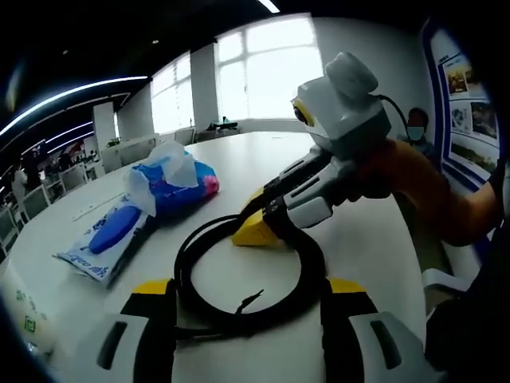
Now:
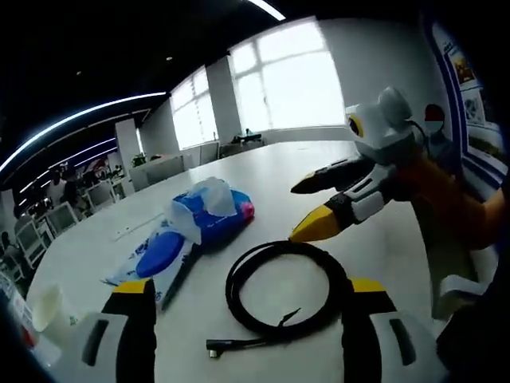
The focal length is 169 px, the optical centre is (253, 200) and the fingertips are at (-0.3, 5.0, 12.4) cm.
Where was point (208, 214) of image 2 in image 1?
[166, 183]
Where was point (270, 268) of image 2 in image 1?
[229, 244]
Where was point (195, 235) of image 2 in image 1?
[150, 206]
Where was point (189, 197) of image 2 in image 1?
[148, 166]
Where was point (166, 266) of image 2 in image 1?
[118, 240]
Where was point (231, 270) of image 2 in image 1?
[184, 243]
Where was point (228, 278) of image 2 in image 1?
[179, 253]
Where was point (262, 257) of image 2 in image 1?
[221, 232]
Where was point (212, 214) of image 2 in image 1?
[170, 184]
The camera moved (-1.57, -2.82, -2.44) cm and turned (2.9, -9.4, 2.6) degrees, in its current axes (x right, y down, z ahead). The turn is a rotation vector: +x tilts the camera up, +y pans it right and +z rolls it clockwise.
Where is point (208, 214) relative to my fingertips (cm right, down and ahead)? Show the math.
Match in image 1: (166, 183)
Lens distortion: too large to triangulate
Estimated depth ~ 24.4 cm
Right of the camera ~ -6.6 cm
Down from the camera ~ 1.9 cm
From the fingertips = (right, down, depth) - fingertips = (-6.6, 1.9, 24.4) - (-0.3, 5.0, 12.4) = (-6.3, -3.1, 12.0) cm
Would closing now pinch that exact spot? no
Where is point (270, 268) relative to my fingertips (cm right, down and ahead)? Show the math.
Match in image 1: (229, 244)
Lens distortion: too large to triangulate
Estimated depth ~ 19.7 cm
Right of the camera ~ 2.2 cm
Down from the camera ~ 8.4 cm
From the fingertips = (right, down, depth) - fingertips = (2.2, 8.4, 19.7) - (-0.3, 5.0, 12.4) = (2.5, 3.4, 7.3) cm
Would closing now pinch that exact spot? no
